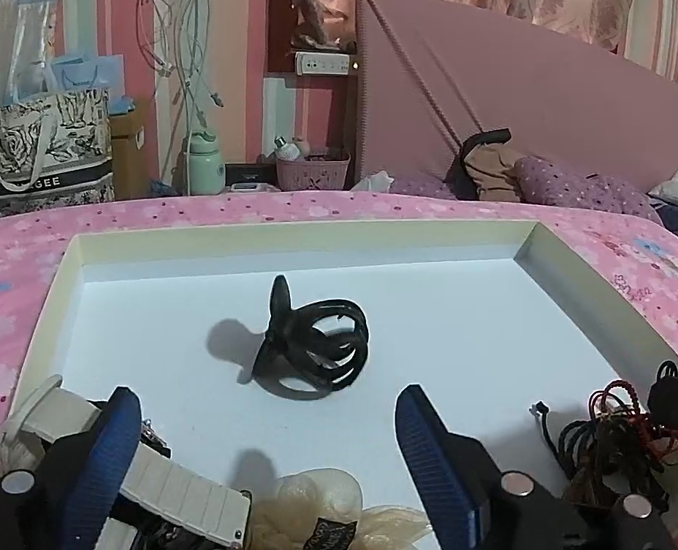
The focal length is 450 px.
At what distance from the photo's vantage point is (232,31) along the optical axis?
1012 millimetres

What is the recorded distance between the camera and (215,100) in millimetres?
1037

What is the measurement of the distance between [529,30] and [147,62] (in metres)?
1.137

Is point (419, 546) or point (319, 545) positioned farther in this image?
point (419, 546)

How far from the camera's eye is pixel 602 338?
259 millimetres

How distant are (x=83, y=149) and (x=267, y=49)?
0.597 meters

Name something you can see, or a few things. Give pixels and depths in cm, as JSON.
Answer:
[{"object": "tray", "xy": [303, 235], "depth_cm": 27.4}]

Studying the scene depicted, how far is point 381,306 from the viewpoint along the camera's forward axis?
0.263m

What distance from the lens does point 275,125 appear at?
1181 mm

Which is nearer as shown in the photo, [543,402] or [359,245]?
[543,402]

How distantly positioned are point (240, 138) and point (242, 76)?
17.3 cm

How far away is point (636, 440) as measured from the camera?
0.524ft

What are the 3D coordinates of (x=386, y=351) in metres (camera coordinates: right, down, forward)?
(0.025, 0.039, 0.232)

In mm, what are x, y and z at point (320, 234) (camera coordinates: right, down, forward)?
(-11, -25, 277)

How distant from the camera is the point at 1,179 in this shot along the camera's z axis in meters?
0.580

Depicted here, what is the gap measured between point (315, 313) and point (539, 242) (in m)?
0.214

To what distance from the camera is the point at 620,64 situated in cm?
134.1

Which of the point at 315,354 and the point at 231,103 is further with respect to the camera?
the point at 231,103
